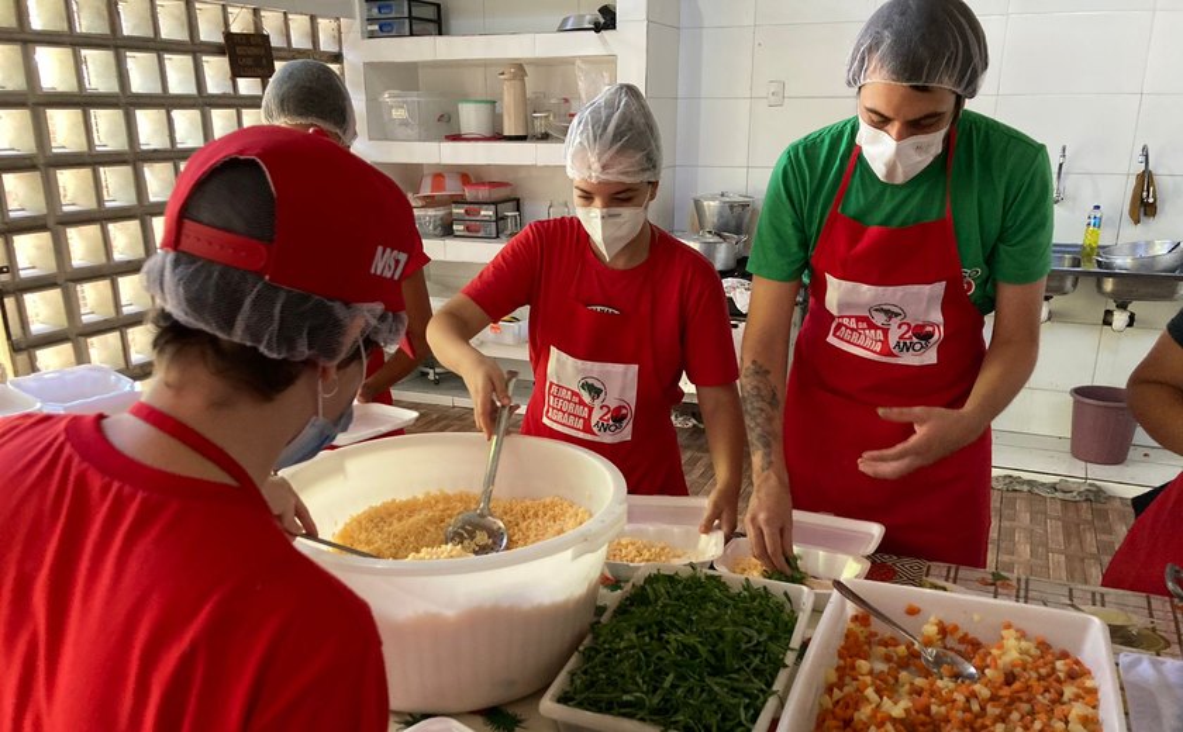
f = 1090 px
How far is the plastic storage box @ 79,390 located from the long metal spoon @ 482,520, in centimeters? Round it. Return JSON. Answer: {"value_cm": 124}
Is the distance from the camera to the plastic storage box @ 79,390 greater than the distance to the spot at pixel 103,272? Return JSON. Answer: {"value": false}
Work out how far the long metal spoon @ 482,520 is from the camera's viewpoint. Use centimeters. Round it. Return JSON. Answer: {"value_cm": 155}
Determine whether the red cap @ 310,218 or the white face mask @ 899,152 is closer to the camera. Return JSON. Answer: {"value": "red cap"}
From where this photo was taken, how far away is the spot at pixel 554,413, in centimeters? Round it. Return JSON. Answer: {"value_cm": 202}
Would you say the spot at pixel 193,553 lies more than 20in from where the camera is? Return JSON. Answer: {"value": true}
